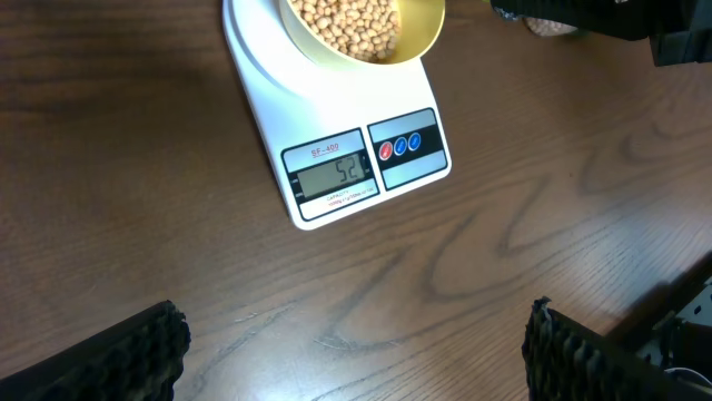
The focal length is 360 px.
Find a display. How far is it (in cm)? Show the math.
Position in the image: (339, 172)
Edges: (302, 185), (360, 166)
Span in the image = √((360 - 302)² + (185 - 166)²) = 61 px
True span ≈ 4.9 cm
Depth = focal length × true span / span in the image = 360 × 4.9 / 61 = 28.9 cm
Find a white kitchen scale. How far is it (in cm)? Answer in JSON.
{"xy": [349, 124], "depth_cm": 28.2}
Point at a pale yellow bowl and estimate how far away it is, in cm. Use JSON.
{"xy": [421, 27], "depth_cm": 26.5}
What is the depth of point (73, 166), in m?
0.229
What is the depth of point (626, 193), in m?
0.441
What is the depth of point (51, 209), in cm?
22.2
